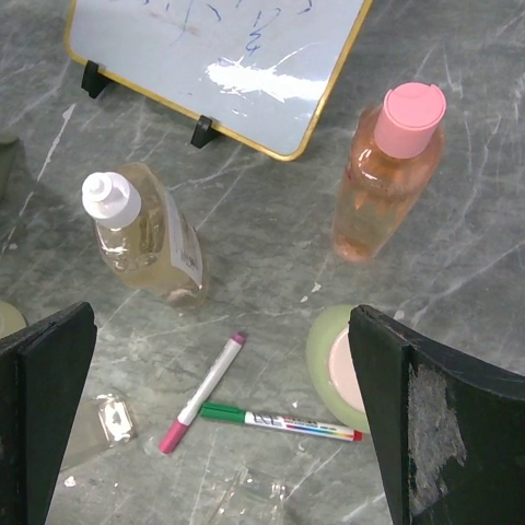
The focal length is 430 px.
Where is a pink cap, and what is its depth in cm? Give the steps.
Pixel: (412, 109)
Edges: (396, 158), (421, 85)
Apparent span = sqrt((421 - 396)**2 + (158 - 85)**2) = 77 px
True span ~ 3.9 cm
Distance from the camera = focal length * true span / apparent span = 430 * 3.9 / 77 = 21.8 cm
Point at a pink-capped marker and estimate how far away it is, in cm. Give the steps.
Pixel: (235, 343)
Edges: (162, 452), (242, 333)
Apparent span = sqrt((242 - 162)**2 + (452 - 333)**2) = 143 px
True span ~ 12.5 cm
Distance from the camera = focal length * true span / apparent span = 430 * 12.5 / 143 = 37.6 cm
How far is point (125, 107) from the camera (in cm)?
48.2
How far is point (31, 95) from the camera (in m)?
0.50
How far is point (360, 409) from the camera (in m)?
0.20
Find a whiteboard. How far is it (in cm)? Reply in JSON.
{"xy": [249, 65], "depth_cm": 40.2}
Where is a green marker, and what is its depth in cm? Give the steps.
Pixel: (211, 410)
Edges: (201, 409), (361, 435)
Apparent span = sqrt((361 - 201)**2 + (435 - 409)**2) = 162 px
True span ~ 13.8 cm
Distance from the camera = focal length * true span / apparent span = 430 * 13.8 / 162 = 36.6 cm
